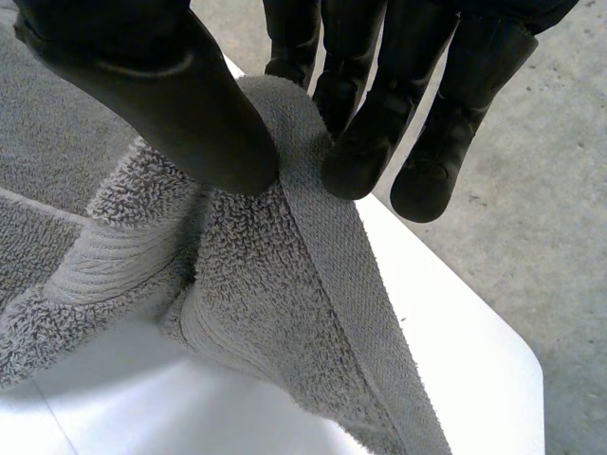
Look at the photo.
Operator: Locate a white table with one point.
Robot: 455,360
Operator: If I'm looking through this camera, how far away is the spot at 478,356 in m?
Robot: 0.472 metres
